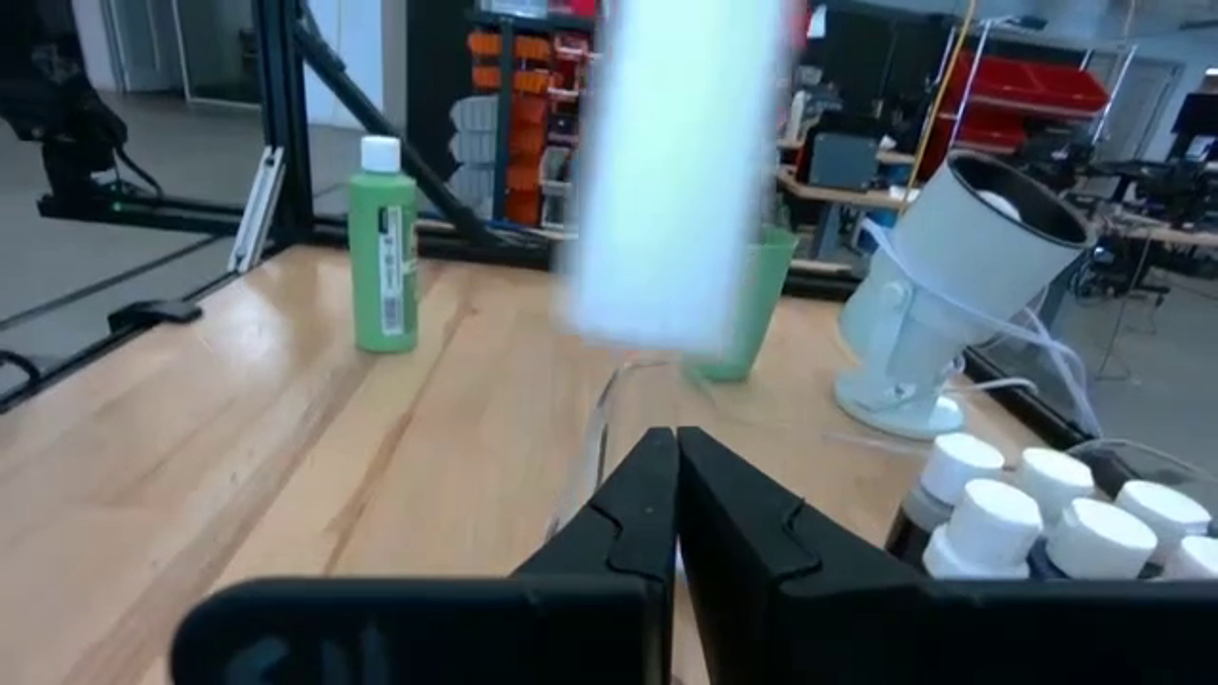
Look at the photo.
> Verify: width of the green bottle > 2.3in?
No
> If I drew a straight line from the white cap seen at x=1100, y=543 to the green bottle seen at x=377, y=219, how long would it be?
17.3in
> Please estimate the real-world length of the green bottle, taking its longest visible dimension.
6.3in
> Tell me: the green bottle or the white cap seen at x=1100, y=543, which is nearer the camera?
The white cap
